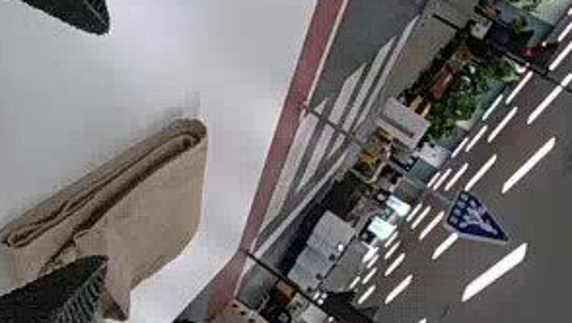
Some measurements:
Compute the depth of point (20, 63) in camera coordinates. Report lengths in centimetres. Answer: 24.3
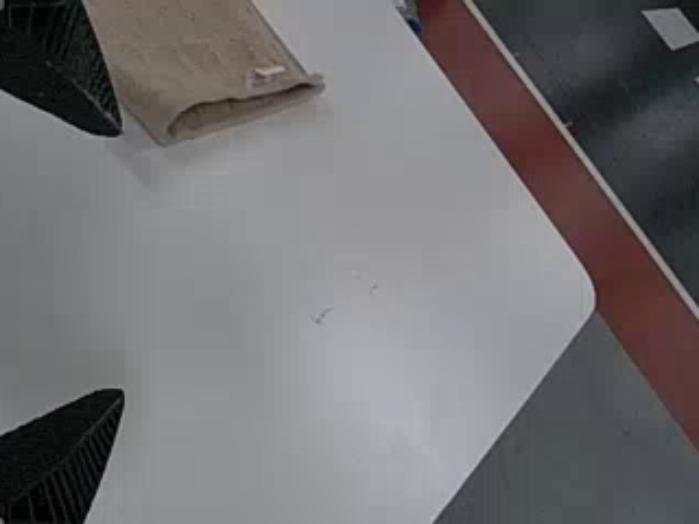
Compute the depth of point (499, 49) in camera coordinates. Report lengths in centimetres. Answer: 278.0
